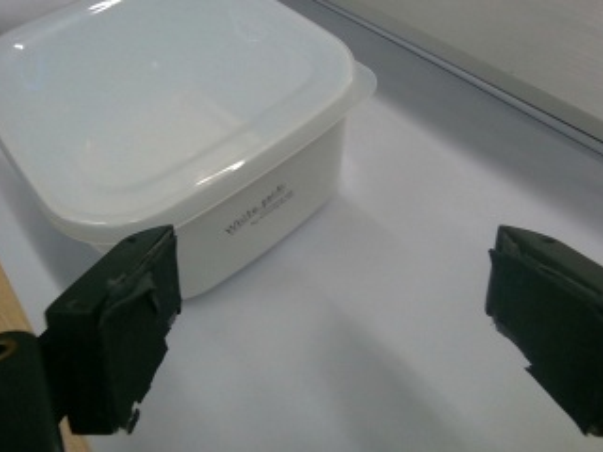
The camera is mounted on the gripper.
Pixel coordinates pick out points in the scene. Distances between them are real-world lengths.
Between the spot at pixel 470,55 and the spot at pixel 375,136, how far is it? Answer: approx. 6.8 cm
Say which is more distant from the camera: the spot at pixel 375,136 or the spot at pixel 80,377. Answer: the spot at pixel 375,136
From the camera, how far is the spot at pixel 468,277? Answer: approx. 16.5 cm
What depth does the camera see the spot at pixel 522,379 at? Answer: approx. 14.3 cm
